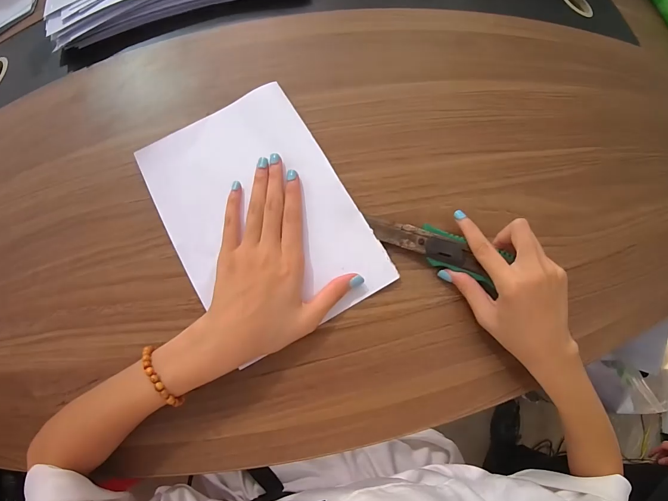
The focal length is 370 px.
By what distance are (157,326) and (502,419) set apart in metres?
1.094

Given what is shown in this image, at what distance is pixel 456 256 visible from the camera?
0.285 metres

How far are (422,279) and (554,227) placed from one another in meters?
0.153

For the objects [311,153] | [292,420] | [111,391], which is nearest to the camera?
[111,391]

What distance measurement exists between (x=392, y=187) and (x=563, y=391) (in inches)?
8.95

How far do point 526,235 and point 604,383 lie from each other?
542 mm

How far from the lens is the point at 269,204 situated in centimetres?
28.8

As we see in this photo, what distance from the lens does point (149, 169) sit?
0.966ft

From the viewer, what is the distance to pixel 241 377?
0.275 m

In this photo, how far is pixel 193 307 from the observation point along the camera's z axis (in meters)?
0.282

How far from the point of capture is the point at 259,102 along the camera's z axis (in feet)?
1.024

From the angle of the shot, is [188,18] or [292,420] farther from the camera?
[188,18]

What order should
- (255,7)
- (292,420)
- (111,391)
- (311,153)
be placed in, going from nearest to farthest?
(111,391), (292,420), (311,153), (255,7)

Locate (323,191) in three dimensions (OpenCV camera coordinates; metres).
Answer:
(-0.009, -0.049, 0.301)

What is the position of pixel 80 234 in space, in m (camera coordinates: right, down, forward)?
(-0.233, -0.017, 0.281)

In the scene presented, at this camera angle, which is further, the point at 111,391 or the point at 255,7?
the point at 255,7

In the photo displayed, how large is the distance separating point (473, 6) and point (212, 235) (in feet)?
1.572

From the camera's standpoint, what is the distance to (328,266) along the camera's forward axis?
294mm

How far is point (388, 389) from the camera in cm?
28.4

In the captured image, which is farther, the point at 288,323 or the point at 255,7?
the point at 255,7

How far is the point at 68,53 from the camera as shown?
30.8cm

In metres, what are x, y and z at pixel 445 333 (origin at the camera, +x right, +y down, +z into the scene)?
(0.094, 0.070, 0.295)

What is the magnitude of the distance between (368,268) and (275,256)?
73 millimetres
